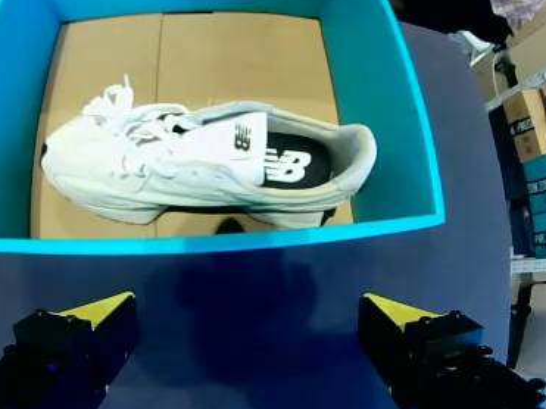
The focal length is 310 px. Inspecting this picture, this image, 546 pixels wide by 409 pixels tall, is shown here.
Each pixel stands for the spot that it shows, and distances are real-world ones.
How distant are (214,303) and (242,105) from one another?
19.2 cm

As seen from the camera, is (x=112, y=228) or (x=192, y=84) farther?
(x=192, y=84)

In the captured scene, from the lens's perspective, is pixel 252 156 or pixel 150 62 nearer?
pixel 252 156

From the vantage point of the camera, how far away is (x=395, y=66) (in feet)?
0.784

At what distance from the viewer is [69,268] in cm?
26.4

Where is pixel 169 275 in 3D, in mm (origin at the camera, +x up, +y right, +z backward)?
(-71, -100, -288)

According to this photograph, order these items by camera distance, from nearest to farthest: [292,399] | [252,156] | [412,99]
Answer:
[252,156] < [412,99] < [292,399]

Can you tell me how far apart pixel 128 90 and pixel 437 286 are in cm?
41.2

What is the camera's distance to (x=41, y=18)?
0.233m

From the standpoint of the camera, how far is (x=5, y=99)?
195mm

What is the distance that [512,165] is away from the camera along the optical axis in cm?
106.2

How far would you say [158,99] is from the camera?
30.6cm

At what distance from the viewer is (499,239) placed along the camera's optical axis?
40.4cm

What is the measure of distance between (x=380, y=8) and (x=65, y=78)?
1.150 feet

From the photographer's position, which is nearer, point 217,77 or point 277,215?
point 277,215

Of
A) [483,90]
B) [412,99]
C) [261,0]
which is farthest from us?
[483,90]

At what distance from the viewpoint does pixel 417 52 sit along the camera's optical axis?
1.373ft

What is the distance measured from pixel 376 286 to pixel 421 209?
14.2cm

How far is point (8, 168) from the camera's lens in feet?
0.698

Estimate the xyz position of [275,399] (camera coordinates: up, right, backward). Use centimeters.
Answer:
(-21.5, 0.7, -29.3)

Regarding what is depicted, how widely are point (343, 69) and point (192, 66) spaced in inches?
6.88

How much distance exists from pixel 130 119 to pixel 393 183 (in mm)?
226

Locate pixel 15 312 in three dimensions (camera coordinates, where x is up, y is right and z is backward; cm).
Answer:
(-12.6, -27.9, -23.8)
